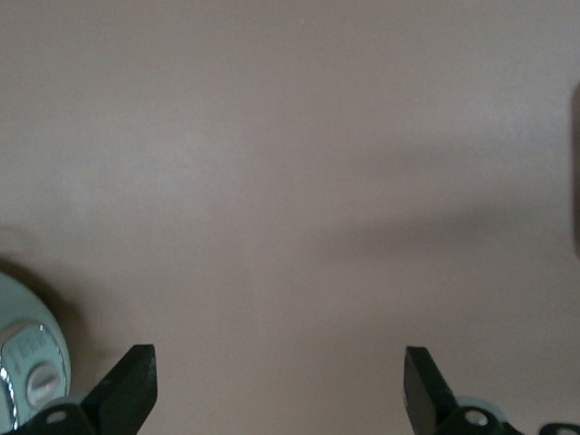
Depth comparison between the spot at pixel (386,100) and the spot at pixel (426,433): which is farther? The spot at pixel (386,100).
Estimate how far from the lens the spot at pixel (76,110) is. 46.8 centimetres.
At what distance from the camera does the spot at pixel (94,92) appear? 46.4 centimetres.
